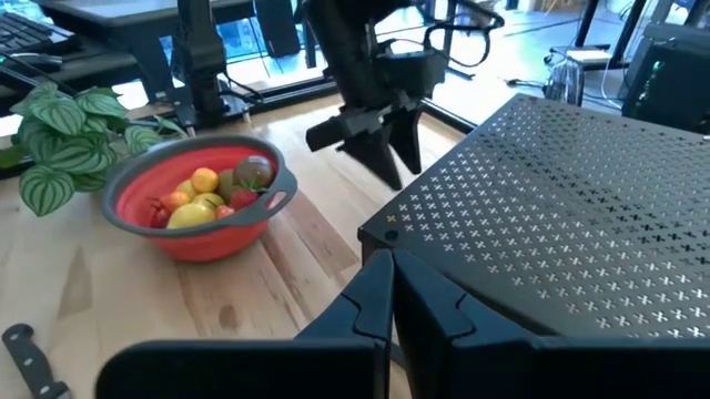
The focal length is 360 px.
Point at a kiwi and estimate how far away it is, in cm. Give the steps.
Position in the image: (255, 173)
Endpoints: (237, 167), (275, 176)
Size in the image = √((275 - 237)² + (176 - 167)²) = 39 px
True size ≈ 4.7 cm
Depth = focal length × true size / size in the image = 360 × 4.7 / 39 = 43.4 cm
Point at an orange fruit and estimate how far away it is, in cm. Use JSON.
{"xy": [205, 177], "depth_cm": 44.9}
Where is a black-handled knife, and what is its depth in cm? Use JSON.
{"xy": [20, 344], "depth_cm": 33.1}
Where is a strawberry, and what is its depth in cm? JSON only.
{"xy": [245, 195], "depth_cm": 38.6}
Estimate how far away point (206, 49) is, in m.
0.61
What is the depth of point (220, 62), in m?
0.64
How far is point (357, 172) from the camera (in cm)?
56.5
